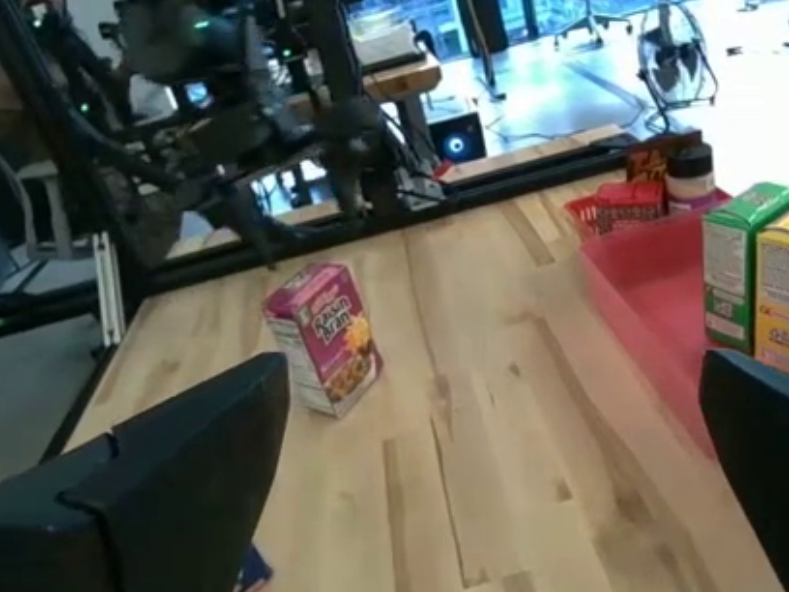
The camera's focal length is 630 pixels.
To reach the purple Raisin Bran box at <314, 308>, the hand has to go left.
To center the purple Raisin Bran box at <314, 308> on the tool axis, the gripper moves 12.5 centimeters left and 15.4 centimeters down.
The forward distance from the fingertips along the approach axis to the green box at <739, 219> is 35.9 centimeters.
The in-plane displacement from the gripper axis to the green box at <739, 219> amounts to 20.5 centimeters right and 7.0 centimeters down.
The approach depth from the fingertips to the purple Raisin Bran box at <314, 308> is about 38.6 centimeters.
